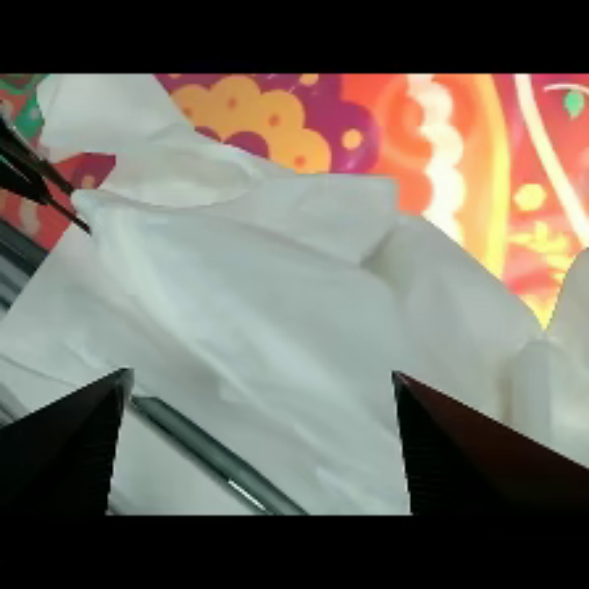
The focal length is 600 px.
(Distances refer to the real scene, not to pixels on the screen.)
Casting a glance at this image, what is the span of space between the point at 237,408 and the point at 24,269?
0.276m

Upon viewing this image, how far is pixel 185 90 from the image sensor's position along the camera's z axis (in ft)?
1.806

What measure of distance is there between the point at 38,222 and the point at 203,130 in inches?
7.80

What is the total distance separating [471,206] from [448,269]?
0.051m

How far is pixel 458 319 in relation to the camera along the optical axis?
0.444 m

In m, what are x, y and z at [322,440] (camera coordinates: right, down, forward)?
(0.051, 0.087, 0.463)

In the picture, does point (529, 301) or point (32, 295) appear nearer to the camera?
point (529, 301)

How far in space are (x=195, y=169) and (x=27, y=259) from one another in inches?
8.46

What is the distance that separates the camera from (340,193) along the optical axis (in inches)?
18.74

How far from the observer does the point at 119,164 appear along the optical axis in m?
0.543

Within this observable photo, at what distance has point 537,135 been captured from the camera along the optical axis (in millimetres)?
433

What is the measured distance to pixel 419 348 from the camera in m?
0.451

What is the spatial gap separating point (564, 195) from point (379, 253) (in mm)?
133

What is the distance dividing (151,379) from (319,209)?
0.211 metres

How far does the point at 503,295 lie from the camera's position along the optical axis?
437 mm

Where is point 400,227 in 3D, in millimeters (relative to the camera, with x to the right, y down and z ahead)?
(113, -77, 470)

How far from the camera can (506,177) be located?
44.4 cm

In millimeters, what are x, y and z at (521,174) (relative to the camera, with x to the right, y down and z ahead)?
(193, -110, 439)

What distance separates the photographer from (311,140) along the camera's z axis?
49.8 cm
